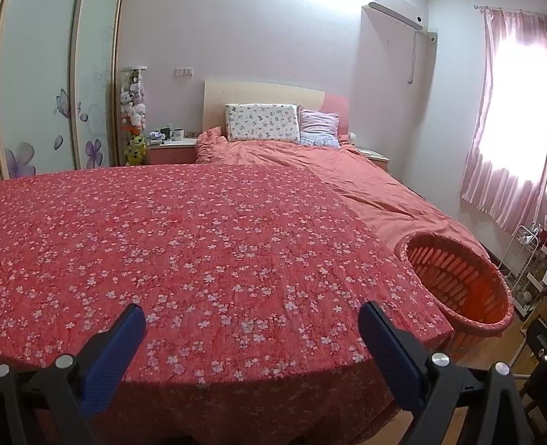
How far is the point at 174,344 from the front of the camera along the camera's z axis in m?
0.19

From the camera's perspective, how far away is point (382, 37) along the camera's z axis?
2153 mm

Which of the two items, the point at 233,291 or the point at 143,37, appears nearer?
the point at 233,291

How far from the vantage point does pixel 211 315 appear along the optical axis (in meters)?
0.23

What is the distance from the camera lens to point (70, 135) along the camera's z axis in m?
1.21

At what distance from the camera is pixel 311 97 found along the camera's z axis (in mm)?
2289

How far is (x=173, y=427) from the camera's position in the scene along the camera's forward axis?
0.19 meters

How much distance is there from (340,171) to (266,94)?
3.564 feet

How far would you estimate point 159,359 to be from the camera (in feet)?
0.57

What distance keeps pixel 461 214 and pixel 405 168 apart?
105.2cm

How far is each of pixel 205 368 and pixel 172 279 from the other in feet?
0.39

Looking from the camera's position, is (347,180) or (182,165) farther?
(347,180)

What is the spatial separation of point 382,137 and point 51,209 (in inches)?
122.20

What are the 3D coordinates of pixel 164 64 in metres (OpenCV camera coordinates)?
(-0.940, -1.446, 1.867)

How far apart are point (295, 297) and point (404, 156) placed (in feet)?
10.81

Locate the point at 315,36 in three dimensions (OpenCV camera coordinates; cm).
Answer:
(44.7, -183.4, 204.9)

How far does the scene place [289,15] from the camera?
189.3 centimetres

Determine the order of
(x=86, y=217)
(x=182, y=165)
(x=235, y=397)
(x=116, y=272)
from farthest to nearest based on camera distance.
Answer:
(x=182, y=165) > (x=86, y=217) > (x=116, y=272) > (x=235, y=397)

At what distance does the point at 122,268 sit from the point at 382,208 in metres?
1.22

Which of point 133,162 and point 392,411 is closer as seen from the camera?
point 392,411

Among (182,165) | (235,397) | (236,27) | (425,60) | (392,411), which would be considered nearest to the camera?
(235,397)

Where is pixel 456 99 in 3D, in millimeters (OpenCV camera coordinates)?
(2045, -1378, 2084)

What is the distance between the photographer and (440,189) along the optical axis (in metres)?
2.51
